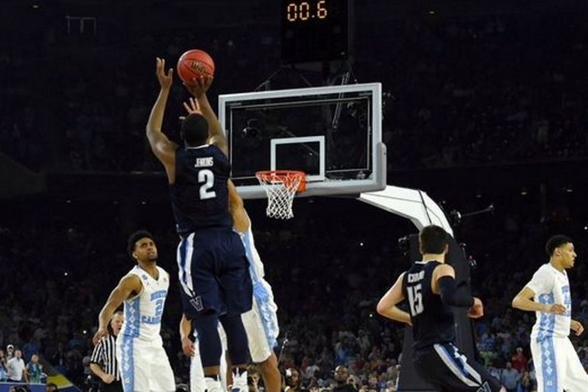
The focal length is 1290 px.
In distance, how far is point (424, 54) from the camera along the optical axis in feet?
102

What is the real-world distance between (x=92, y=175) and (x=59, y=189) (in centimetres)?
81

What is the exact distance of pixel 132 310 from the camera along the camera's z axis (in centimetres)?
1137

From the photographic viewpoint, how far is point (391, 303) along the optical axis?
9.27m

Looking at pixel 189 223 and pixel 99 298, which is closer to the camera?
pixel 189 223

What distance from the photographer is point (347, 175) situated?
16.2 m

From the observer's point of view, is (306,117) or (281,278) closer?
(306,117)

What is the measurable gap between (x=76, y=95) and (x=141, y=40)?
219 cm

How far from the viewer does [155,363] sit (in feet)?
37.3

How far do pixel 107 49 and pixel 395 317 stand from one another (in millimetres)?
23993

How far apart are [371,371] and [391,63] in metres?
9.72

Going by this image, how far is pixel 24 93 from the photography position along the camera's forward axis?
31.8 metres

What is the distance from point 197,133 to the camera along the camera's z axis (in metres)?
9.00

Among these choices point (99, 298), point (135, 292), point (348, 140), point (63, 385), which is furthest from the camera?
point (99, 298)

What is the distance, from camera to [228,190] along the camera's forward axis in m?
9.30

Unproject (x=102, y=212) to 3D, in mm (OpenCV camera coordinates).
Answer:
(-4834, 407, 32469)

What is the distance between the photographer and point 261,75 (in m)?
31.5

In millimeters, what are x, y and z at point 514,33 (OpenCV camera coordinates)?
(5265, -3877, 30750)

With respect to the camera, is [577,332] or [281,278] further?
[281,278]

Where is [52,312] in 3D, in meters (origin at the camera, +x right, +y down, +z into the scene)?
(-5.43, 2.62, 28.95)

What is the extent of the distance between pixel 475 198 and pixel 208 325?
73.3 feet

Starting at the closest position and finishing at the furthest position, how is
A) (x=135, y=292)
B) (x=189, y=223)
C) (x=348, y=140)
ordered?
(x=189, y=223)
(x=135, y=292)
(x=348, y=140)

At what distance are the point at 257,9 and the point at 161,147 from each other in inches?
931
